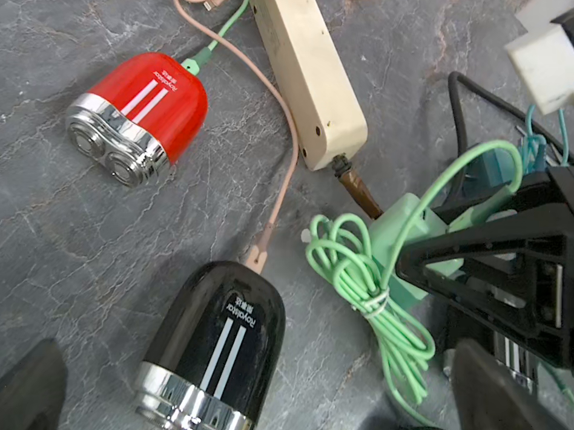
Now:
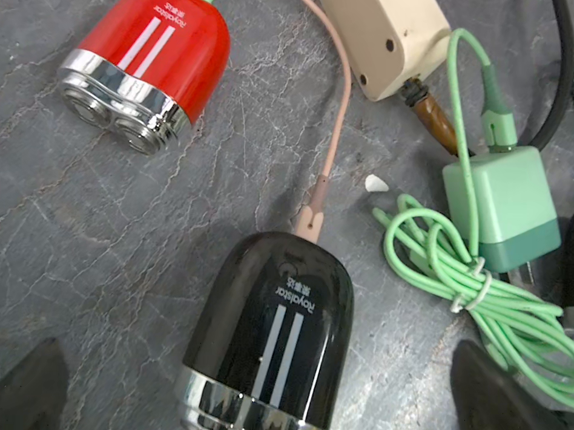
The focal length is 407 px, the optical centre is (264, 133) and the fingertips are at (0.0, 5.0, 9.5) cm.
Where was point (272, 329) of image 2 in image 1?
[221, 337]
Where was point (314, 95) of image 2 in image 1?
[267, 159]
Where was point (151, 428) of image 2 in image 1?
[103, 423]
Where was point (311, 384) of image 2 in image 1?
[247, 385]
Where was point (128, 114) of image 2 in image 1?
[122, 150]
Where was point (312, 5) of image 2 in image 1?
[272, 88]
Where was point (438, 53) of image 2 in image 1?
[357, 141]
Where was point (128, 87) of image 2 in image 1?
[125, 129]
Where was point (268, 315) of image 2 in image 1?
[219, 325]
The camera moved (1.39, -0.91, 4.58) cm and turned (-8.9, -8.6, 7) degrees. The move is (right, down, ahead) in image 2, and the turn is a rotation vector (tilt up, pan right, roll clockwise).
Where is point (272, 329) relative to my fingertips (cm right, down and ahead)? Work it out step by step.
Match in image 1: (221, 337)
Lens distortion: small
Without the rotation = (221, 337) rotated by (8.9, 8.6, -7) degrees = (303, 263)
Disparity in y = 263 - 329 = -66 px
Pixels from centre = 263 - 133 = 130 px
Depth = (focal length · move down - pixels from centre · move ahead) / disparity = (407 · (-0.91) - 130 · 4.58) / (-66) = (-370.37 - 595.4) / (-66) = -965.77 / (-66) = 14.6 cm
Right of the camera ≈ 0.3 cm
Down from the camera ≈ 6.6 cm
From the fingertips = (right, down, depth) - fingertips = (0.3, 6.6, 14.6) - (0.0, 5.0, 9.5) = (0.3, 1.6, 5.1) cm
Between the fingers? no
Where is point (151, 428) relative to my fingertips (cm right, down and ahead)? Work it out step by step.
Match in image 1: (103, 423)
Lens distortion: small
Without the rotation = (103, 423) rotated by (8.9, 8.6, -7) degrees = (209, 339)
Disparity in y = 339 - 428 = -89 px
Pixels from centre = 339 - 133 = 206 px
Depth = (focal length · move down - pixels from centre · move ahead) / disparity = (407 · (-0.91) - 206 · 4.58) / (-89) = (-370.37 - 943.48) / (-89) = -1313.85 / (-89) = 14.8 cm
Right of the camera ≈ -4.1 cm
Down from the camera ≈ 10.1 cm
From the fingertips = (right, down, depth) - fingertips = (-4.1, 10.1, 14.8) - (0.0, 5.0, 9.5) = (-4.1, 5.1, 5.3) cm
Between the fingers? no
